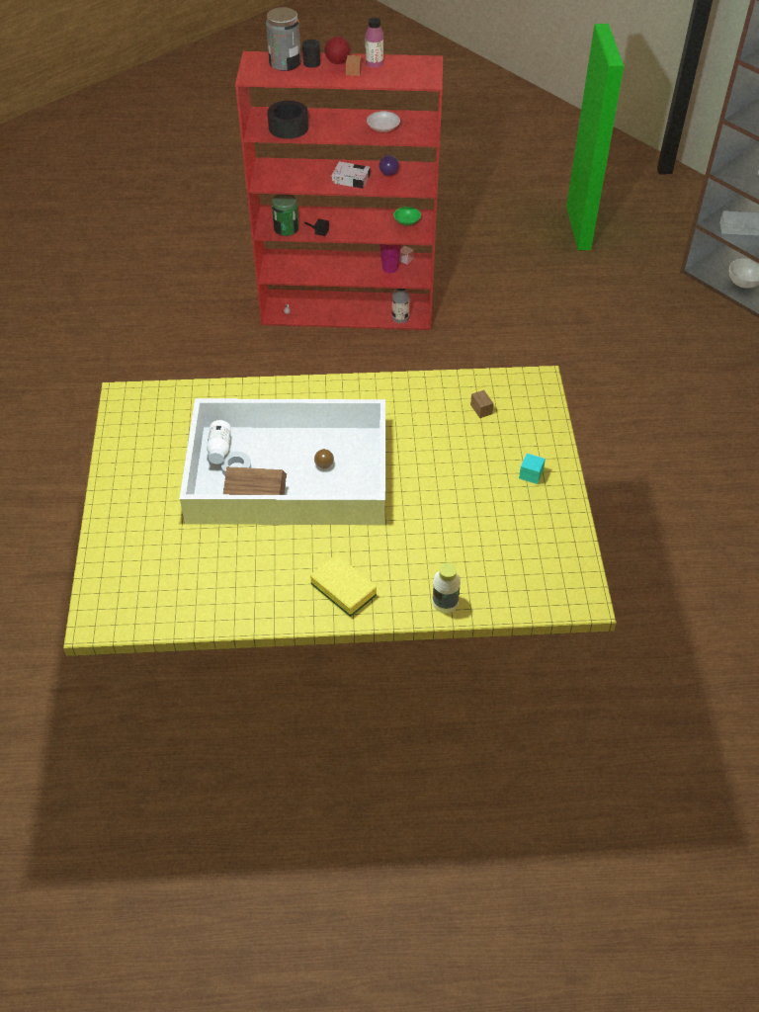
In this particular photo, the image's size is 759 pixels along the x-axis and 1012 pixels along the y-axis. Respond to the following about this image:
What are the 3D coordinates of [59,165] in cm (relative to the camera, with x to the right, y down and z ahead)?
(-115.1, -122.6, 405.0)

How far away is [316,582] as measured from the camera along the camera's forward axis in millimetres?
2022

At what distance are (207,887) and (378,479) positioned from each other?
94.7cm

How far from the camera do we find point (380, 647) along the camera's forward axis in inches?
108.42

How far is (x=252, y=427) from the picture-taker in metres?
2.292

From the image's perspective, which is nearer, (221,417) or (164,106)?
(221,417)

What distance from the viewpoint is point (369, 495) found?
6.835ft

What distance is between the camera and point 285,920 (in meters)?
2.332

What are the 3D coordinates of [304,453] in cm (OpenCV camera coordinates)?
(-14.9, -10.6, 224.8)

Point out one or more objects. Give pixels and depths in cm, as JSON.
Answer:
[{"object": "bottle", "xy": [218, 441], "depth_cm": 219.0}, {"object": "cube", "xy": [532, 468], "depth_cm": 217.4}]

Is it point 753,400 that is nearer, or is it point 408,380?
point 408,380

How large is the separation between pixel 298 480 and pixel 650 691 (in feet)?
3.461

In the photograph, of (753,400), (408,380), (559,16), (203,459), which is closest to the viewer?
(203,459)

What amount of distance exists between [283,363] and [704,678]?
153.1 centimetres

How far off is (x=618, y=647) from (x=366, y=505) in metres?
0.967

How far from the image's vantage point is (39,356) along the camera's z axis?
11.201 feet

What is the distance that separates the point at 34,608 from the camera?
2828 mm

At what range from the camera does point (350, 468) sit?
2221 mm
